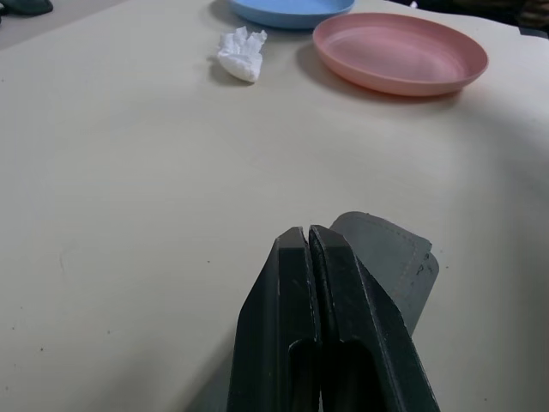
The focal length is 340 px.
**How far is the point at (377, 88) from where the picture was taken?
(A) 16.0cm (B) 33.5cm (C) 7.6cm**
B

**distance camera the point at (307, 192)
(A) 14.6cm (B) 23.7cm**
B

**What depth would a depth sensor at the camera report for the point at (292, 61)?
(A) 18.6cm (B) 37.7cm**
B

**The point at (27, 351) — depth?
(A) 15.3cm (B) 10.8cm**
A

